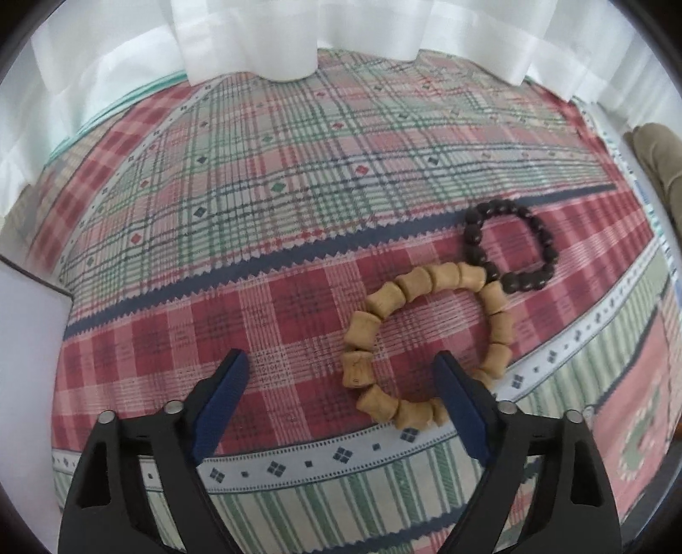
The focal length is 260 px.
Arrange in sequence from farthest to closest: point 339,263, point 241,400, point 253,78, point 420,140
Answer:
1. point 253,78
2. point 420,140
3. point 339,263
4. point 241,400

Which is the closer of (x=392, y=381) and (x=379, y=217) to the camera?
(x=392, y=381)

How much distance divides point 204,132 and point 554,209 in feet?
0.97

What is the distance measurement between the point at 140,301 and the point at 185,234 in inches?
1.99

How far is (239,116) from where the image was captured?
0.18 meters

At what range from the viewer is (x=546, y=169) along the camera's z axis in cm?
17.1

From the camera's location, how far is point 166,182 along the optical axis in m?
0.15

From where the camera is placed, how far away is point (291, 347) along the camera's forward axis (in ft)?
0.40

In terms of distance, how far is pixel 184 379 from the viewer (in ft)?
0.37

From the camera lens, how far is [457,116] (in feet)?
0.60

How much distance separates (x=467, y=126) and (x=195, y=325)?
0.829 feet

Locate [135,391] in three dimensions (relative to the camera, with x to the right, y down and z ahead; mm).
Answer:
(-117, 63, 108)

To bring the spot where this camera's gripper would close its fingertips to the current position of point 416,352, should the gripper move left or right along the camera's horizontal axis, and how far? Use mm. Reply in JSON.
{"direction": "right", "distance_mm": 37}

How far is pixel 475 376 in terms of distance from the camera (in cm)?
10.9

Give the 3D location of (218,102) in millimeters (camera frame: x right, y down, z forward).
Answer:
(-116, -171, 189)

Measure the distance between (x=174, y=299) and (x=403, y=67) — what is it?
12.22 inches

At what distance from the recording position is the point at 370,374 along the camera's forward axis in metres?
0.11

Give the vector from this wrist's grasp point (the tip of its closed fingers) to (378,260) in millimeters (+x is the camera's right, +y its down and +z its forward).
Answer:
(21, -46, 6)

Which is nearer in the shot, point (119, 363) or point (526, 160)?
point (119, 363)

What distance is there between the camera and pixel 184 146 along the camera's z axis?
16.8 centimetres

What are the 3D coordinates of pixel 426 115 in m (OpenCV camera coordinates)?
(0.074, -0.141, 0.181)

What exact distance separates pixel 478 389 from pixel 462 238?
9.4 centimetres

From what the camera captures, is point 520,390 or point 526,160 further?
point 526,160

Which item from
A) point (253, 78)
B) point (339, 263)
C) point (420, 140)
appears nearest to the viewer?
point (339, 263)

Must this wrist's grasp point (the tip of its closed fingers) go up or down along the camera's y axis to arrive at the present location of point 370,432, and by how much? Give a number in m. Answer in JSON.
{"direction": "down", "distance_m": 0.035}

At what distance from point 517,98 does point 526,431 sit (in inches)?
14.47

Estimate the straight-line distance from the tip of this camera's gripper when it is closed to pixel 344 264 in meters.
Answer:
0.04
